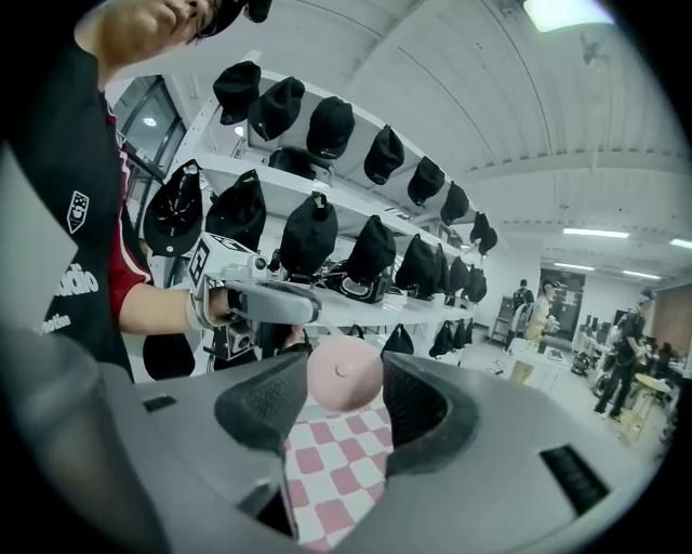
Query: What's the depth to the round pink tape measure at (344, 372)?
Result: About 0.109 m
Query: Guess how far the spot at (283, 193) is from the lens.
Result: About 0.478 m
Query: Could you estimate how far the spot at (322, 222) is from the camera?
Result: About 0.415 m
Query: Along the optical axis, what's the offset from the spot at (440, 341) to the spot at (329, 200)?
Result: About -0.396 m
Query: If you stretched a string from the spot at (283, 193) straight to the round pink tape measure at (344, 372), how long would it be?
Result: About 0.537 m
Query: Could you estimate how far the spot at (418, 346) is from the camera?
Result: About 1.336 m
